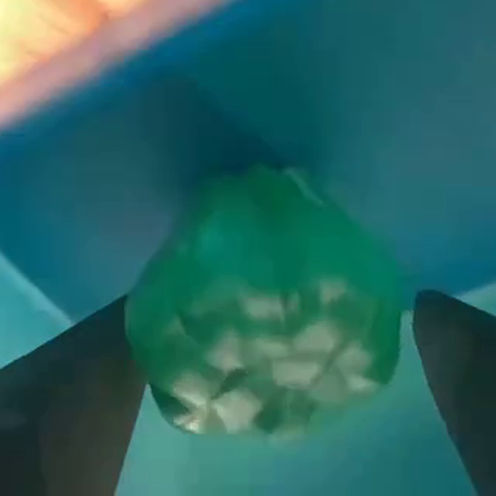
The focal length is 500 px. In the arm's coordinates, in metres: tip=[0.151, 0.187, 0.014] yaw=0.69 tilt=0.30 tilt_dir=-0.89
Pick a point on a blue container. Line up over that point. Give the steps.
Blue container: at (431, 55)
Where the gripper would land: (293, 303)
Gap right in the image ≈ 0.027 m
Gap up in the image ≈ 0.045 m
Image right, in the arm's axes = (cos(yaw), sin(yaw)) = (cos(0.69), sin(0.69)) = (0.771, 0.637)
Image up, in the arm's axes = (-sin(yaw), cos(yaw)) = (-0.637, 0.771)
Move = gap right * image right + gap up * image up = 0.027 * (0.771, 0.637) + 0.045 * (-0.637, 0.771) = (-0.008, 0.052) m
Goal = tip + move = (0.151, 0.187) + (-0.008, 0.052) = (0.143, 0.239) m
Length of the move = sqrt((-0.008)^2 + 0.052^2) = 0.053 m
Already lined up (within 0.02 m)? 0.053 >= 0.02, so no
